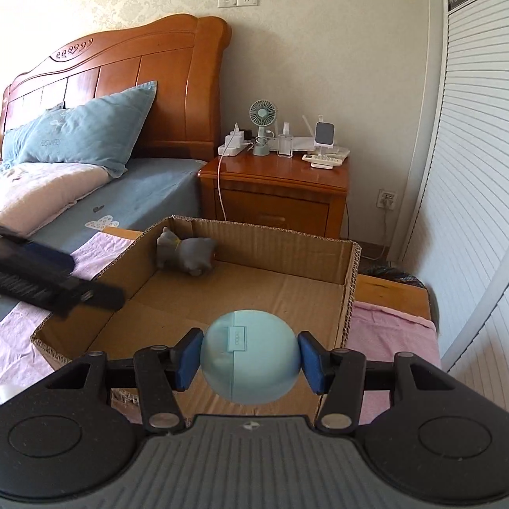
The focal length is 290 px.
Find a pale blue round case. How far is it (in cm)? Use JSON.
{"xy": [248, 362], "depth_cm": 11.2}
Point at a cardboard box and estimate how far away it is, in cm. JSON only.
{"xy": [351, 274], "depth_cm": 28.5}
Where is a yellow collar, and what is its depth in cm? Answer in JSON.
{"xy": [177, 243], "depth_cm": 35.7}
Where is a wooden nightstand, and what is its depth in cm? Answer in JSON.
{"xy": [277, 196], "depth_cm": 87.6}
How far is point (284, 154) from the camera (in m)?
1.021
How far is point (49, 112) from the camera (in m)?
1.014
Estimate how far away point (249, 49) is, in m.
0.931
